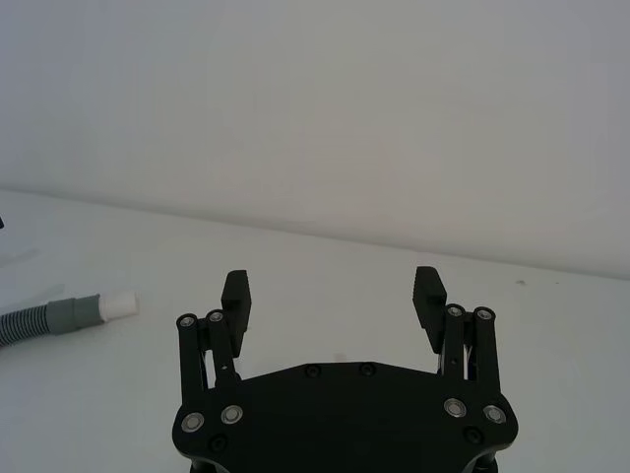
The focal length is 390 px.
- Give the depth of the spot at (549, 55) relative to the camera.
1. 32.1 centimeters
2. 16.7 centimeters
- 1
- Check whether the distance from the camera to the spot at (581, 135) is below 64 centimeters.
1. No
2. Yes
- 2
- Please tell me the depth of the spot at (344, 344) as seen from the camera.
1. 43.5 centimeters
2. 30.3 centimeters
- 2
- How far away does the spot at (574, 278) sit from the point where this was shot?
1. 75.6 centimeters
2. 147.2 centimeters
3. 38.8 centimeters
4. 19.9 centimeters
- 3
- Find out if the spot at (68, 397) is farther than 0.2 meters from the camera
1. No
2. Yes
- 2
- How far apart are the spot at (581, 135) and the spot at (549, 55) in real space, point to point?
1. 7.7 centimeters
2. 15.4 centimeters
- 1
